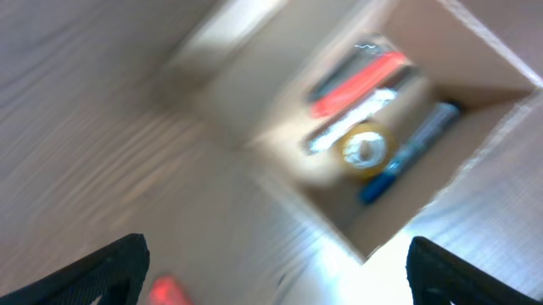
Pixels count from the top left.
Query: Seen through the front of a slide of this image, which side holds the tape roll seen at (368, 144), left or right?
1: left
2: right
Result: 2
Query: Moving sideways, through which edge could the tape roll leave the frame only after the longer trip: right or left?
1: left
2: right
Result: 1
